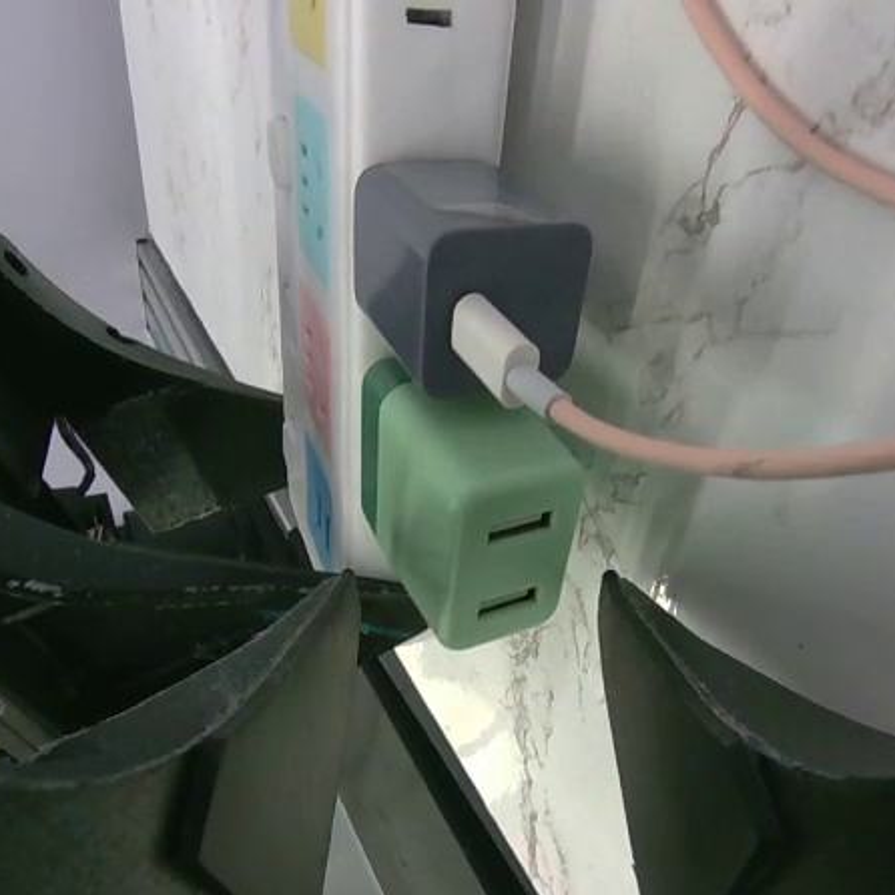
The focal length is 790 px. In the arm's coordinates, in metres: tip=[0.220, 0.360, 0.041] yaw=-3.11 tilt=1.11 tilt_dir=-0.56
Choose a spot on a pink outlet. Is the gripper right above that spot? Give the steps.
Pink outlet: pixel (316, 340)
Where the gripper would land: (477, 593)
Error right in the image ~ -0.058 m
Error up in the image ~ 0.041 m
Image right, in the arm's axes = (cos(yaw), sin(yaw)) = (cos(-3.11), sin(-3.11)) = (-1.000, -0.032)
Image up, in the arm's axes = (-sin(yaw), cos(yaw)) = (0.032, -1.000)
Move = error right * image right + error up * image up = -0.058 * (-1.000, -0.032) + 0.041 * (0.032, -1.000) = (0.059, -0.039) m
Goal = tip + move = (0.220, 0.360) + (0.059, -0.039) = (0.279, 0.321) m
Distance to move = sqrt(0.059**2 + (-0.039)**2) = 0.071 m
Lined up (within 0.02 m)? 0.071 >= 0.02, so no
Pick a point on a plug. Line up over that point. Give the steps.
Plug: pixel (472, 486)
Where the gripper would land: (477, 593)
Error right in the image ~ 0.015 m
Error up in the image ~ 0.028 m
Image right, in the arm's axes = (cos(yaw), sin(yaw)) = (cos(-3.11), sin(-3.11)) = (-1.000, -0.032)
Image up, in the arm's axes = (-sin(yaw), cos(yaw)) = (0.032, -1.000)
Move = error right * image right + error up * image up = 0.015 * (-1.000, -0.032) + 0.028 * (0.032, -1.000) = (-0.014, -0.028) m
Goal = tip + move = (0.220, 0.360) + (-0.014, -0.028) = (0.206, 0.332) m
Distance to move = sqrt((-0.014)**2 + (-0.028)**2) = 0.031 m
Lined up to begin with (within 0.02 m)? 0.031 >= 0.02, so no
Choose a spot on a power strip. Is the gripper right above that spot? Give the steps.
Power strip: pixel (382, 81)
Where the gripper would land: (477, 593)
Error right in the image ~ -0.014 m
Error up in the image ~ 0.088 m
Image right, in the arm's axes = (cos(yaw), sin(yaw)) = (cos(-3.11), sin(-3.11)) = (-1.000, -0.032)
Image up, in the arm's axes = (-sin(yaw), cos(yaw)) = (0.032, -1.000)
Move = error right * image right + error up * image up = -0.014 * (-1.000, -0.032) + 0.088 * (0.032, -1.000) = (0.017, -0.088) m
Goal = tip + move = (0.220, 0.360) + (0.017, -0.088) = (0.237, 0.272) m
Distance to move = sqrt(0.017**2 + (-0.088)**2) = 0.090 m
Lined up (within 0.02 m)? 0.090 >= 0.02, so no
